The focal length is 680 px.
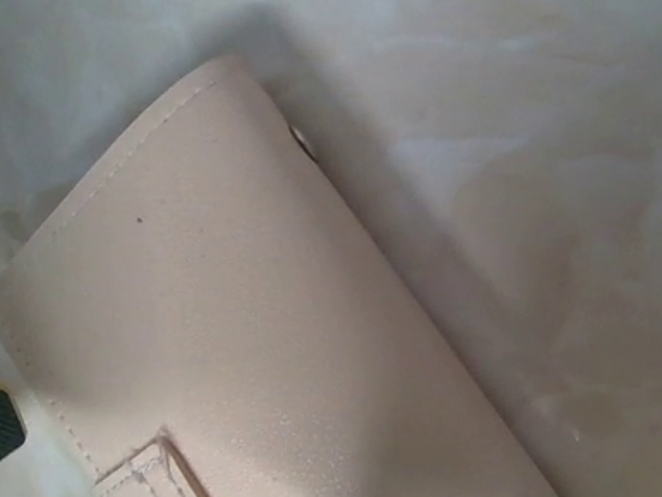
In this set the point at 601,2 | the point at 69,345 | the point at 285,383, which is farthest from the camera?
the point at 69,345

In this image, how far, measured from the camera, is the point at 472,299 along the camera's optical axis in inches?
3.85

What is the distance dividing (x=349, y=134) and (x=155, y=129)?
0.103 ft

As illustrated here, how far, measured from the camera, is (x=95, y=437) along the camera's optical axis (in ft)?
0.41

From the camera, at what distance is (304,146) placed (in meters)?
0.11

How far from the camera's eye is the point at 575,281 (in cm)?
8.8

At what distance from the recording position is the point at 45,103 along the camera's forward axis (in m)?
0.15

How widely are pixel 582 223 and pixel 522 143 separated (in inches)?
0.52

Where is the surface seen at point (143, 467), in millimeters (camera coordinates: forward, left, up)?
(119, 33, -38)

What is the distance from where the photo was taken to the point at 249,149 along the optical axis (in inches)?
4.11

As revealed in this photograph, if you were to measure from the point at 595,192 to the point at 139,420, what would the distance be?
8.4 cm

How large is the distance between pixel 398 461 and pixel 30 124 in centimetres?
10.8

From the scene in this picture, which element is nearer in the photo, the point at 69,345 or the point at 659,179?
the point at 659,179

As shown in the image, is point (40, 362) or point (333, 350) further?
point (40, 362)

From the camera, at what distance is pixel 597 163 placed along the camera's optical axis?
8.3cm

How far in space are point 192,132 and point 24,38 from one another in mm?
60

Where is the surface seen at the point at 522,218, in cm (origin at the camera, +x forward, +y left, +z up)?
(9.0, -2.6, 0.4)

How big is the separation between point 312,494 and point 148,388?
0.04m

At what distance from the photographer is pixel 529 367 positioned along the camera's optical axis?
9.5cm

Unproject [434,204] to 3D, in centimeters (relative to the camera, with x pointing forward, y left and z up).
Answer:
(9.8, -1.5, 0.6)

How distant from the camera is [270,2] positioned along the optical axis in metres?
0.11

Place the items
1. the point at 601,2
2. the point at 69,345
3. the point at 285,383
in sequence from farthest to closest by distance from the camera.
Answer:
the point at 69,345
the point at 285,383
the point at 601,2

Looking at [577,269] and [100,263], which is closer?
[577,269]
